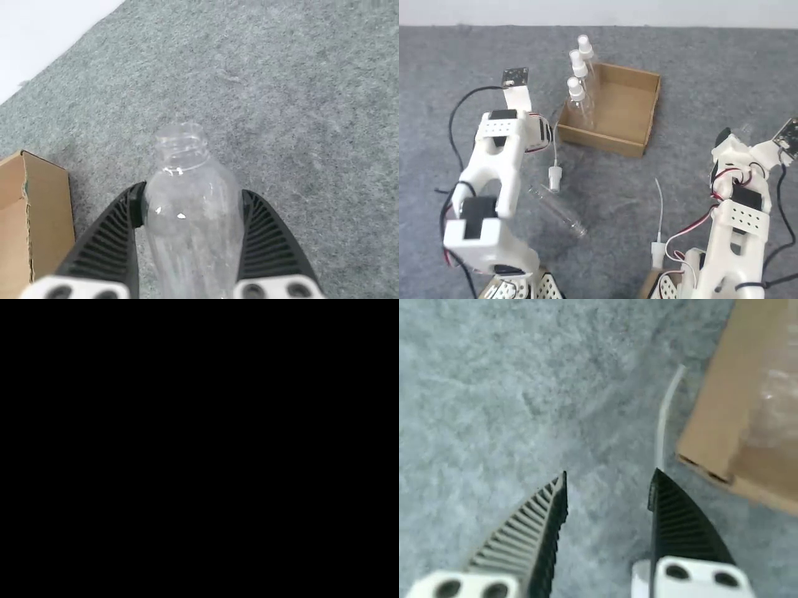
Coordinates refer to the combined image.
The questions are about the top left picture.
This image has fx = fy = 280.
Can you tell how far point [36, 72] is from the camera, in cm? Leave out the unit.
38.8
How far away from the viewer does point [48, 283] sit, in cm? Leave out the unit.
7.5
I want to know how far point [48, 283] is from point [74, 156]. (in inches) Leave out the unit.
9.8
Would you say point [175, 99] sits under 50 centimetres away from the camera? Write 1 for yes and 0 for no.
1
